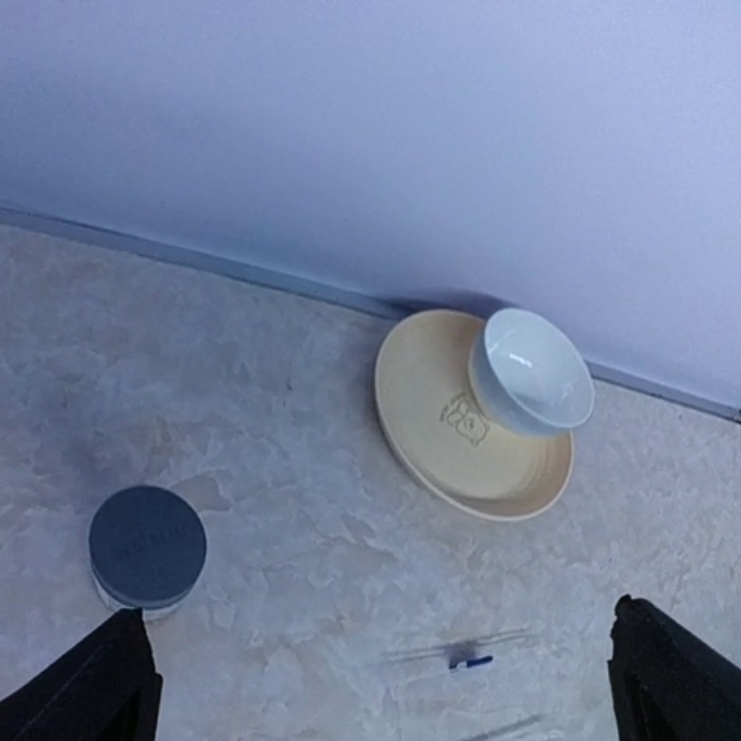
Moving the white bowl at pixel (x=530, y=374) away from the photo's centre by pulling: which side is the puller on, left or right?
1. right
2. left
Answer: 1
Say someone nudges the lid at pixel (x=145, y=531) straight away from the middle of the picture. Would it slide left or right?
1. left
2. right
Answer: 1
